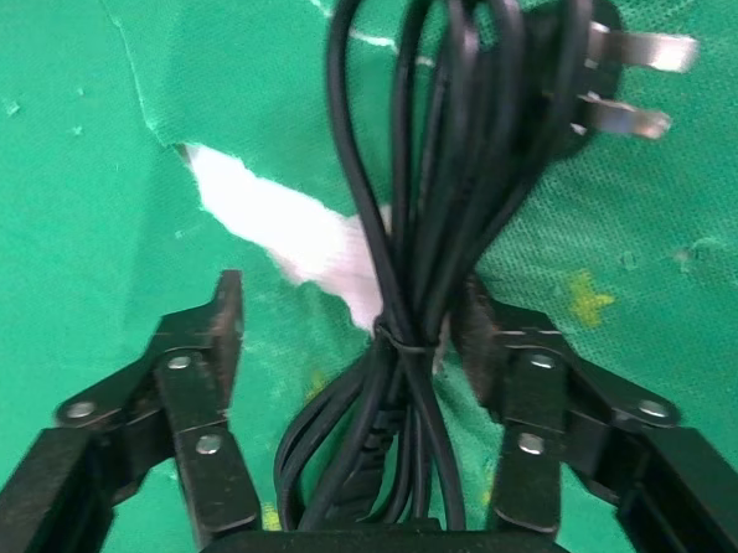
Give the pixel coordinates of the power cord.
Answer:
(433, 222)

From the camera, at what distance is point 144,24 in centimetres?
17.3

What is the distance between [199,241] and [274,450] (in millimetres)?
87

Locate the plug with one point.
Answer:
(600, 86)

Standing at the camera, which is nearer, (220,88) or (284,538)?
(284,538)

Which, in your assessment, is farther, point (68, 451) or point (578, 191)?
point (578, 191)

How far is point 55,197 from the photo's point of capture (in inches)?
7.98

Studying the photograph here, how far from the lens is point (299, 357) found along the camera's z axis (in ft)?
0.639

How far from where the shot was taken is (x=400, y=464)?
174mm

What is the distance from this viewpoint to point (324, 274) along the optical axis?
18.2cm

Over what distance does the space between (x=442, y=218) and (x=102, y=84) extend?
13.2 cm

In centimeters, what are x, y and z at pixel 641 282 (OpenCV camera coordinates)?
(7.7, 0.2, 16.0)

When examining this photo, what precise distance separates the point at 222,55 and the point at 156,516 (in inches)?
7.80

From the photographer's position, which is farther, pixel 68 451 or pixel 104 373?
pixel 104 373

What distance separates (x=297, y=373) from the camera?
0.647 ft

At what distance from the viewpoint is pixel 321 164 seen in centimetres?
17.2

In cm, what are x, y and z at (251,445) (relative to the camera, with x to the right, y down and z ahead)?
(-4.7, 6.8, 21.2)

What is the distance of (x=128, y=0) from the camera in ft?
0.564

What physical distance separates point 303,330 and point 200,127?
0.079 metres
